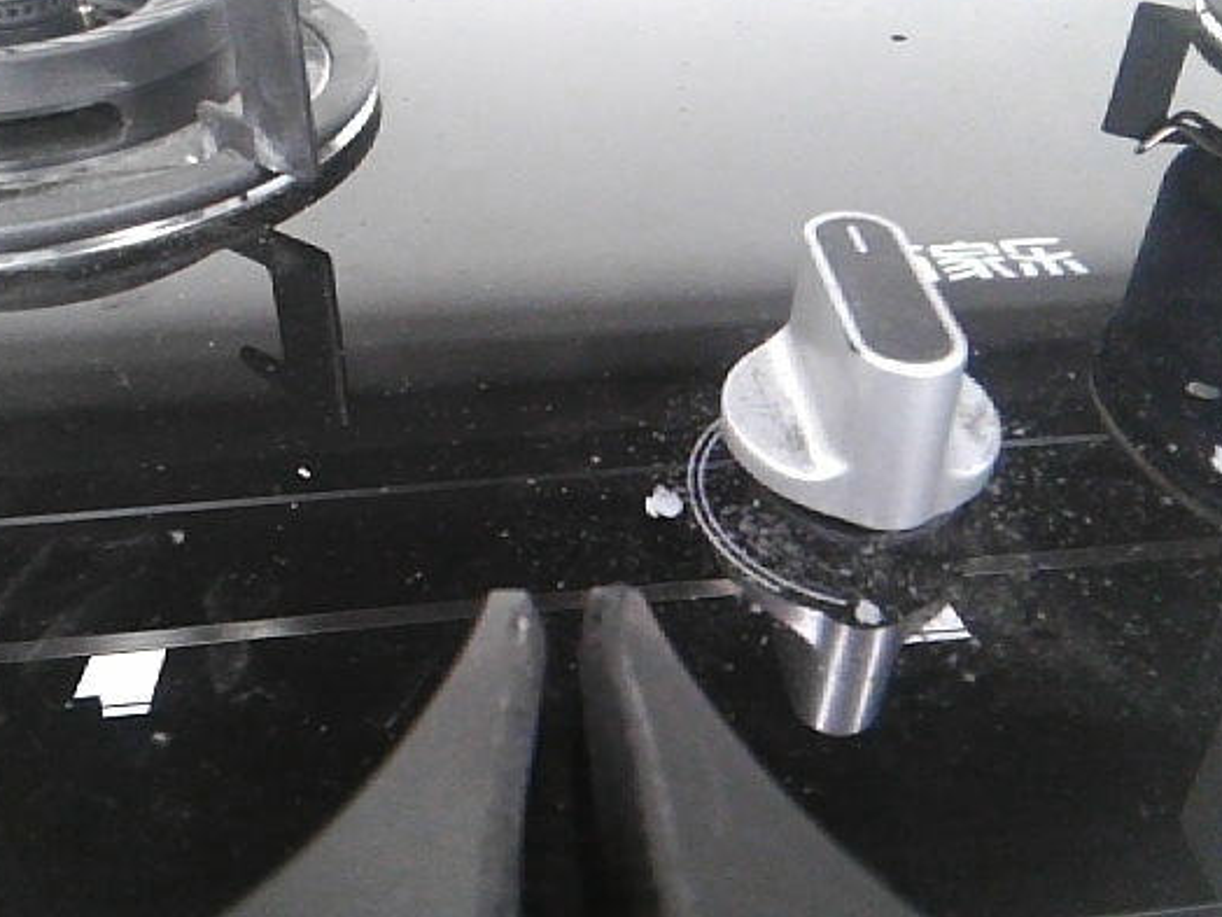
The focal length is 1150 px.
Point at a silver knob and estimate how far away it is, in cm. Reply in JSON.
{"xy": [857, 416], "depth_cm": 15.9}
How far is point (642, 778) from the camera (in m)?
0.073
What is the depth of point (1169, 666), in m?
0.159
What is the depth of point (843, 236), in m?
0.179
